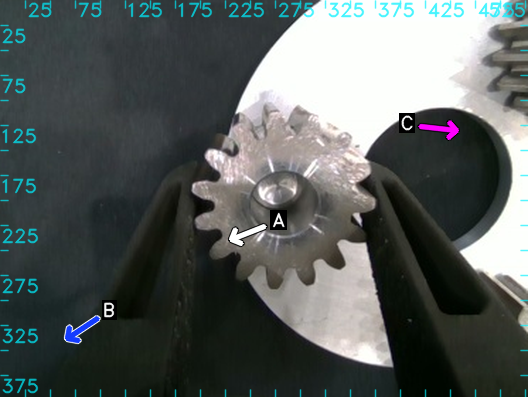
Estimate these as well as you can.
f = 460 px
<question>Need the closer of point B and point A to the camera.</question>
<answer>Point A.</answer>
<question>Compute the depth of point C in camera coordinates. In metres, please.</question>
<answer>About 0.153 m.</answer>
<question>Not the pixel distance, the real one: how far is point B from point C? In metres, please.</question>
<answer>About 0.158 m.</answer>
